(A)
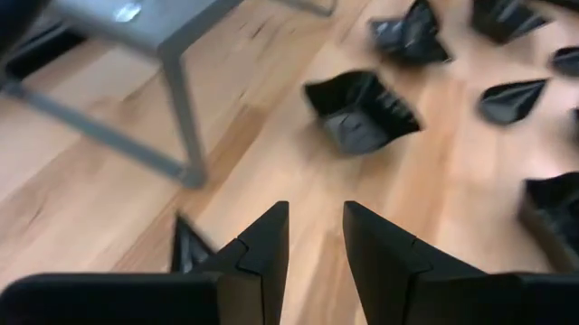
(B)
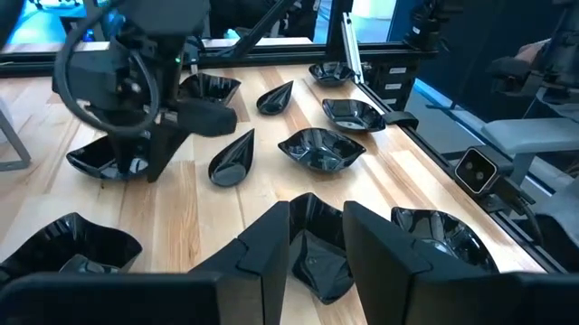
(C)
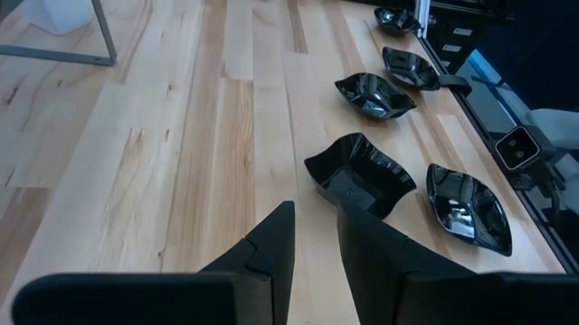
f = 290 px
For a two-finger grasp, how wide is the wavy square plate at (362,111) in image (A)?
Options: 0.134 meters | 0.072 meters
0.072 meters
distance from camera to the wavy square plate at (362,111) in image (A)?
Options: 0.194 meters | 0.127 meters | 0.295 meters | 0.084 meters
0.295 meters
